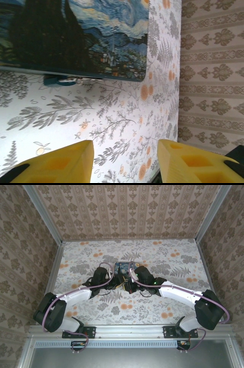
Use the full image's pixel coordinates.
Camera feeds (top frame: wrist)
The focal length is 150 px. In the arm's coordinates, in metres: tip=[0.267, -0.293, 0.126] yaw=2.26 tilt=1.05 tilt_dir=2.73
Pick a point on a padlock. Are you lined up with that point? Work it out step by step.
Padlock: pixel (57, 79)
Spot straight below the gripper: (36, 123)
Offset right in the image ≈ 0.008 m
Offset up in the image ≈ 0.045 m
Image right, in the arm's axes = (cos(yaw), sin(yaw)) = (cos(2.26), sin(2.26)) = (-0.636, 0.772)
Image up, in the arm's axes = (-sin(yaw), cos(yaw)) = (-0.772, -0.636)
Move = offset right × image right + offset up × image up = 0.008 × (-0.636, 0.772) + 0.045 × (-0.772, -0.636) = (-0.040, -0.022) m
New position = tip + move = (0.267, -0.293) + (-0.040, -0.022) = (0.227, -0.315) m
Length of the move = √((-0.040)² + (-0.022)²) = 0.046 m
Lined up (within 0.02 m)? 0.046 ≥ 0.02, so no
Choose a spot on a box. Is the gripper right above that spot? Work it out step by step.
Box: pixel (76, 34)
Spot straight below the gripper: (36, 123)
Offset right in the image ≈ -0.007 m, ignoring height (the point only appears right of the landing spot because of the viewpoint)
Offset up in the image ≈ 0.075 m
Image right, in the arm's axes = (cos(yaw), sin(yaw)) = (cos(2.26), sin(2.26)) = (-0.636, 0.772)
Image up, in the arm's axes = (-sin(yaw), cos(yaw)) = (-0.772, -0.636)
Move = offset right × image right + offset up × image up = -0.007 × (-0.636, 0.772) + 0.075 × (-0.772, -0.636) = (-0.053, -0.053) m
New position = tip + move = (0.267, -0.293) + (-0.053, -0.053) = (0.214, -0.346) m
Length of the move = √((-0.053)² + (-0.053)²) = 0.075 m
Lined up (within 0.02 m)? 0.075 ≥ 0.02, so no
